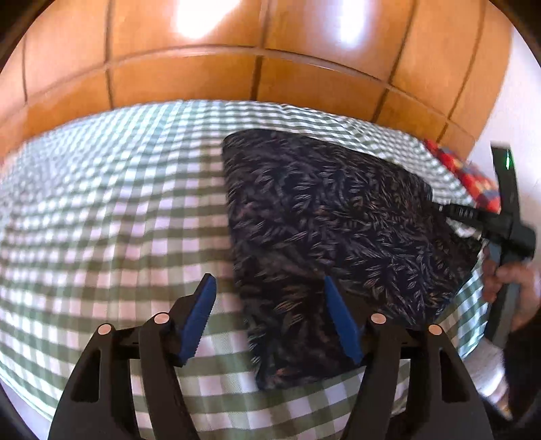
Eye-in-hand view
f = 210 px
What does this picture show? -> It shows a dark piece of cloth lying on a bed with a patterned sheet, with black gripper fingers in the foreground.
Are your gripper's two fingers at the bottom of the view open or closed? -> Open
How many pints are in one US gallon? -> 8 pints
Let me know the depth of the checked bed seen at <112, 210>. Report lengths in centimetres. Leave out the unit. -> 17
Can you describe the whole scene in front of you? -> A dark, wrinkled piece of cloth lies on a bed covered with a dark and light patterned sheet, in front of a brown panelled headboard. Your two black gripper fingers reach in from the bottom, and another black device with a hand near it is at the right. A bit of colourful, partly red material shows behind that device.
